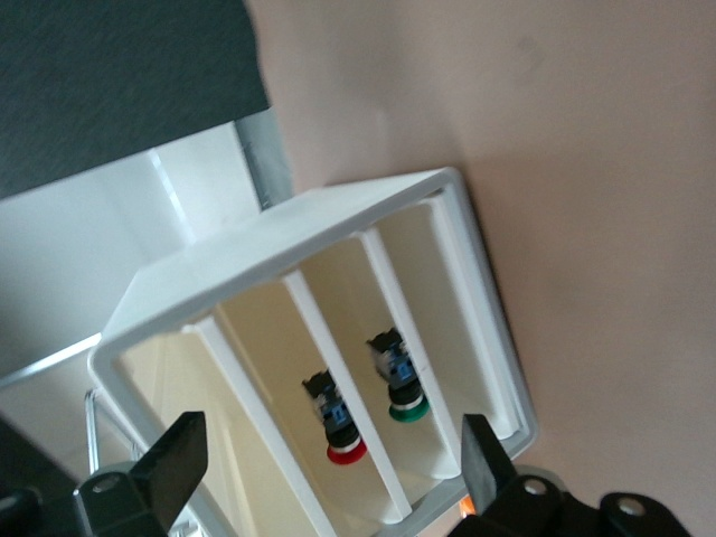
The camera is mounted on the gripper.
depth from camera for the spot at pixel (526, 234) 32.0 cm
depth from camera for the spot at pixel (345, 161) 54.5 cm
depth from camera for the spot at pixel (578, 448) 38.0 cm
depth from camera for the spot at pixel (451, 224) 35.9 cm
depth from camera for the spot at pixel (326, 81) 49.2 cm
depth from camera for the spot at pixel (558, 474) 43.1 cm
